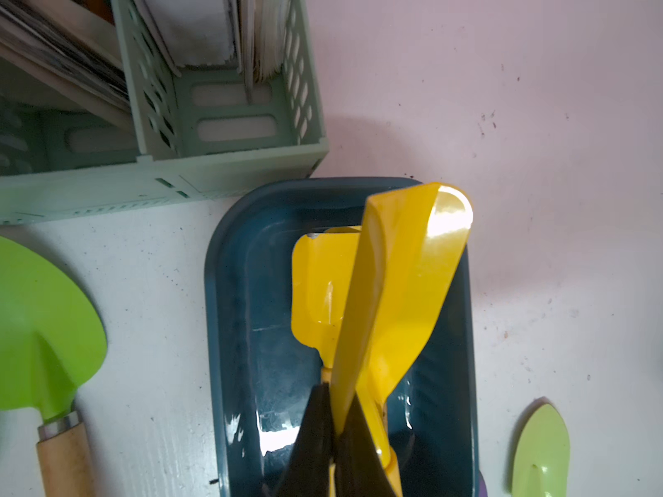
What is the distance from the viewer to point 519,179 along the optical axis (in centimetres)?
28.0

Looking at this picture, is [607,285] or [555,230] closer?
[555,230]

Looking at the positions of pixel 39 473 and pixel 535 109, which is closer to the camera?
pixel 39 473

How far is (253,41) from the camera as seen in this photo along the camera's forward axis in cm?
15.8

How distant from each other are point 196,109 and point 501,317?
12.51 inches

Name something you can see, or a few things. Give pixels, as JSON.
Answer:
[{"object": "yellow shovel", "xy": [400, 280]}, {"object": "storage box", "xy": [228, 309]}]

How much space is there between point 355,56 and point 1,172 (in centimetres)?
24.0

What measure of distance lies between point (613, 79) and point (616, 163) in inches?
3.49

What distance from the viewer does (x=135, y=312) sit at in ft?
0.64

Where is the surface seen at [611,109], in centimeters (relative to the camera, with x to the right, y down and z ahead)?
(31.5, -14.7, 31.2)

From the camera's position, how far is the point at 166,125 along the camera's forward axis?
0.555ft

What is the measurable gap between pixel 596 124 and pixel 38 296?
0.52m

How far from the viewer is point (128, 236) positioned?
0.19 metres

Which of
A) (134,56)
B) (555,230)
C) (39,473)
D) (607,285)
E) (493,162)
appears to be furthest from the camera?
(607,285)

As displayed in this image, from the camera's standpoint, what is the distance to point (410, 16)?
0.24 metres

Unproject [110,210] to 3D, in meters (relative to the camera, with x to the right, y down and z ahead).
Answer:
(-0.146, -0.024, 0.182)

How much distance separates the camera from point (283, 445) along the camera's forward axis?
0.22 meters

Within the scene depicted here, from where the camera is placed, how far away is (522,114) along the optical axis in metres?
0.28
